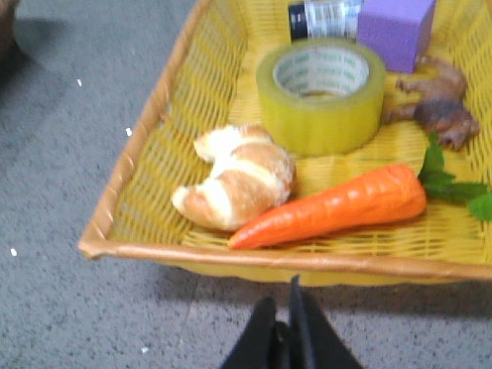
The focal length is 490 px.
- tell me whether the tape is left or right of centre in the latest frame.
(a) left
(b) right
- (b)
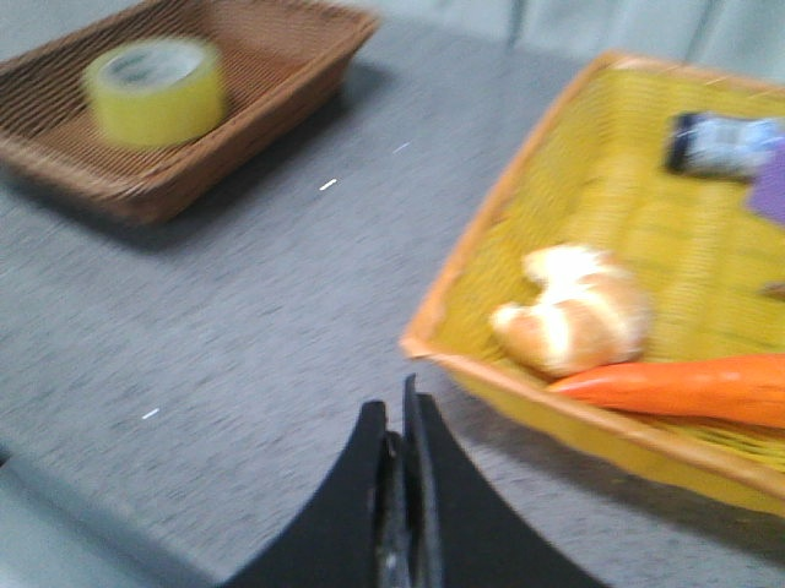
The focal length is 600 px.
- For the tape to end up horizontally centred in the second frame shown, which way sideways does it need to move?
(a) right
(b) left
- (a)
